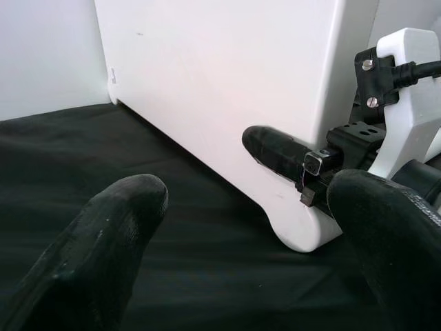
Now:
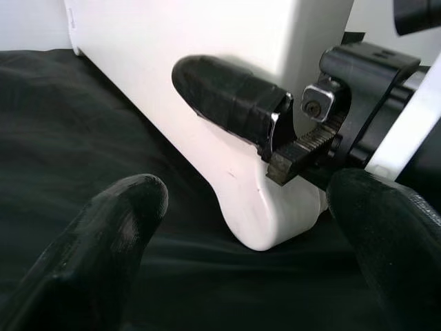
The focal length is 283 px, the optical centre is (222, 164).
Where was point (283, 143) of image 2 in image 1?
moved
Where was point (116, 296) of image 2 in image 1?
on the gripper
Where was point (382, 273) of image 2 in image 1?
on the gripper
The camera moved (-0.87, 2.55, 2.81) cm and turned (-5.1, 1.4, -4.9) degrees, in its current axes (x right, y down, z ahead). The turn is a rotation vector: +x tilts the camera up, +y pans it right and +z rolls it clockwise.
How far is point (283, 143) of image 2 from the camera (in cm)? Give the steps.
In image 1: it moved, so can't triangulate
Depth ≈ 11.8 cm
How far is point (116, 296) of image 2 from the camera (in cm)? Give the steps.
In image 1: it moves with the camera, so can't triangulate
Depth ≈ 6.4 cm
